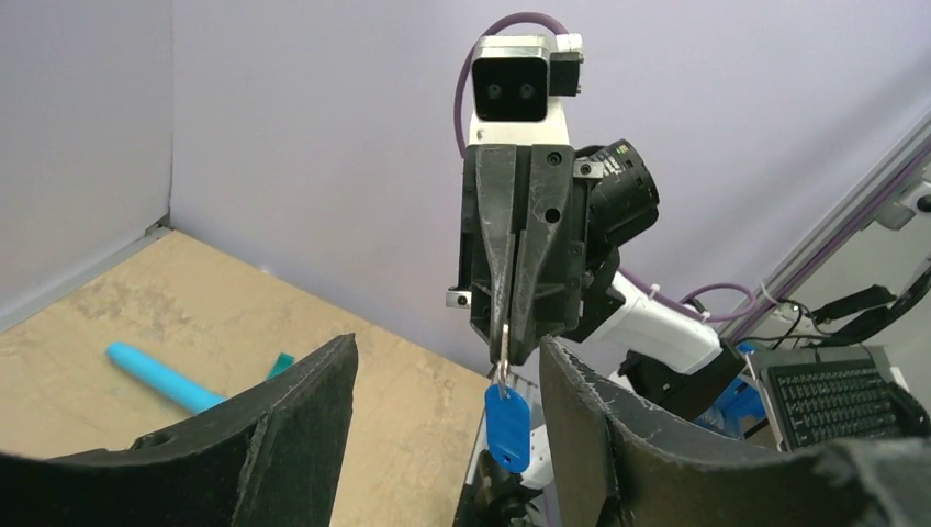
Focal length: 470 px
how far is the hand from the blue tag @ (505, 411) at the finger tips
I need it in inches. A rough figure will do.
2
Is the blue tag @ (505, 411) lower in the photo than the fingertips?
yes
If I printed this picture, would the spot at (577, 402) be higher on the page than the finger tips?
no
